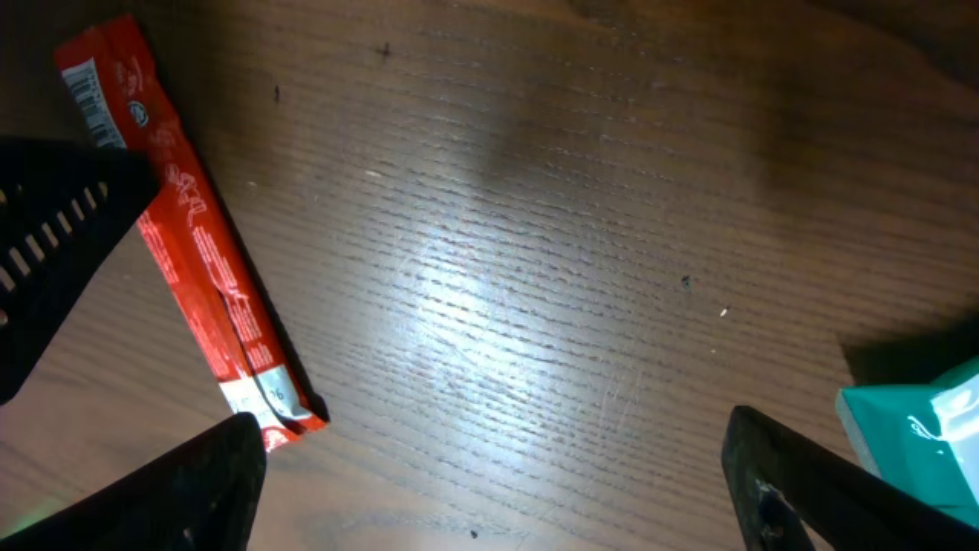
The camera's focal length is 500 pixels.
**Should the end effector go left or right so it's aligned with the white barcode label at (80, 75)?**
Left.

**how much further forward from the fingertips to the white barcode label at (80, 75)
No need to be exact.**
10 cm.

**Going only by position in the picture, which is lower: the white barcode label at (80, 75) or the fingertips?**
The fingertips.

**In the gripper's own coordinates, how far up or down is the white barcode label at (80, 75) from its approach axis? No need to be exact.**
6 cm up.

